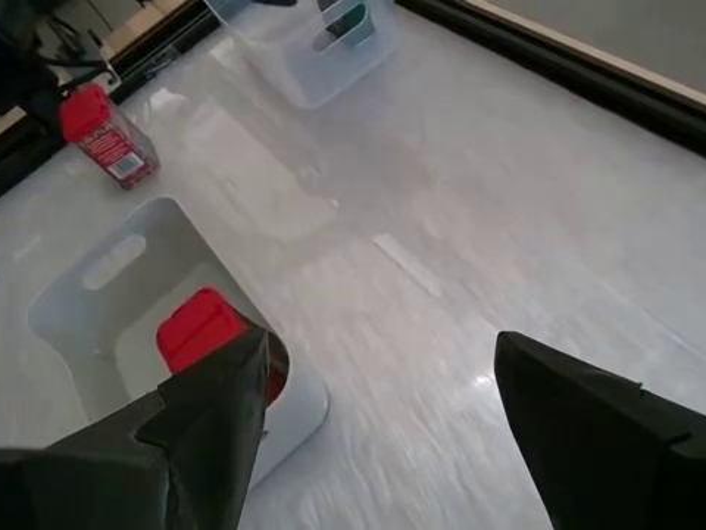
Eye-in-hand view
<question>What's the range from the camera to the point at (294, 90)? Tell me briefly.</question>
<answer>458 mm or so.</answer>
<question>How far back from the lens is the point at (261, 471)? Tell me briefly.</question>
<answer>292 mm from the camera.</answer>
<question>How far does the point at (281, 498) sit from the point at (565, 245)? Tell me briefly.</question>
<answer>Approximately 248 mm.</answer>
